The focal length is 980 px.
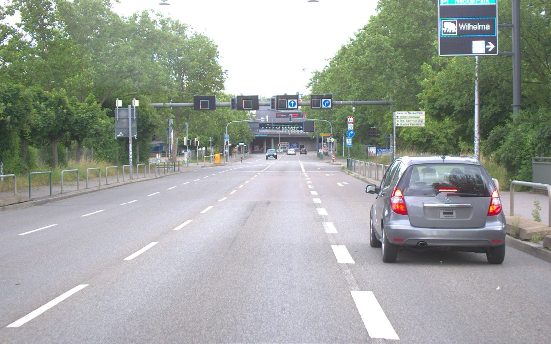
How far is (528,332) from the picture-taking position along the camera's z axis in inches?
347

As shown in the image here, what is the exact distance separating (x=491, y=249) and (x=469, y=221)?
0.47m

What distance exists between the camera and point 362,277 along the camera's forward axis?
12.6 m

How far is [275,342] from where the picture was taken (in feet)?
26.7

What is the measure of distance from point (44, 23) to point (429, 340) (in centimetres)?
6373

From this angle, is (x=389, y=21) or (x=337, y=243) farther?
(x=389, y=21)

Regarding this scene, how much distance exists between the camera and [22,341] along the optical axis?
26.8 ft

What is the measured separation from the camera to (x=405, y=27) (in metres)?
78.6

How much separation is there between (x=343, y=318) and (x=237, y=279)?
3.07 m

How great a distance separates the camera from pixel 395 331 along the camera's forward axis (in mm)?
8753

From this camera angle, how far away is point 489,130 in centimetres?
4542

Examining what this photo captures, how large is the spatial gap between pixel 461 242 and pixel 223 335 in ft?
18.1

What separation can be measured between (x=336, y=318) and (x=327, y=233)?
10.5 metres

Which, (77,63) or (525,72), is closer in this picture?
(525,72)

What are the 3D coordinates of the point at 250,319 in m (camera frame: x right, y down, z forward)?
(-0.22, 1.43, 9.36)

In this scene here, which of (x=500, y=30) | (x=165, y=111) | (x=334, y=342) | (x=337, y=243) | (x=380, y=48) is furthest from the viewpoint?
(x=165, y=111)

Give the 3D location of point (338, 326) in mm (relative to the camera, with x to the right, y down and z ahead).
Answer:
(589, 1426, 8927)

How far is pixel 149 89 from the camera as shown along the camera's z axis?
232 ft

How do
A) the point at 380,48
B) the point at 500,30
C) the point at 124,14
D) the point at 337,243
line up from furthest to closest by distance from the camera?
the point at 380,48 > the point at 124,14 > the point at 500,30 > the point at 337,243

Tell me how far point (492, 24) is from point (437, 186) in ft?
91.5

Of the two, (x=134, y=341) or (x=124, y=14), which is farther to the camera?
(x=124, y=14)

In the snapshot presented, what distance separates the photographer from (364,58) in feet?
244

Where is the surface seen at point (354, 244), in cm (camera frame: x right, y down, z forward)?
(144, 133, 1738)
